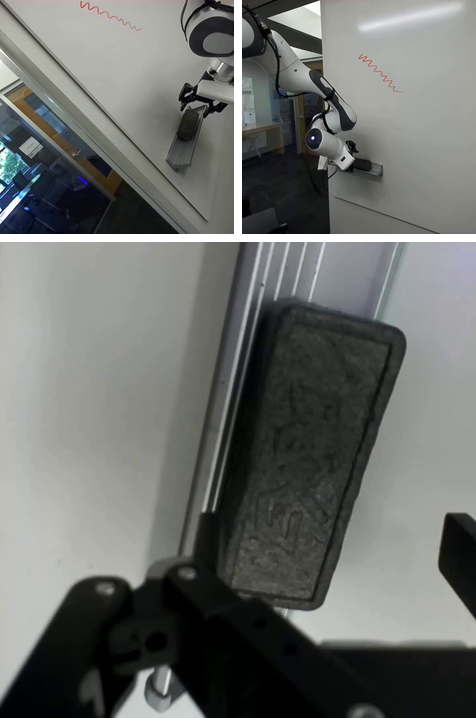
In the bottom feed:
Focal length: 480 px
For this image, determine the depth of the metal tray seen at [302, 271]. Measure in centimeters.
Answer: 20.4 centimeters
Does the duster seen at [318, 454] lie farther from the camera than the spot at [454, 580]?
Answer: yes
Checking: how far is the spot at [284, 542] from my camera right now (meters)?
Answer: 0.204 meters
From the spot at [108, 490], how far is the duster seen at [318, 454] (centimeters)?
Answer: 18.3 centimeters
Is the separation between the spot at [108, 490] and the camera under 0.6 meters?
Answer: yes
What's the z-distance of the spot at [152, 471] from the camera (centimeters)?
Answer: 30.5 centimeters
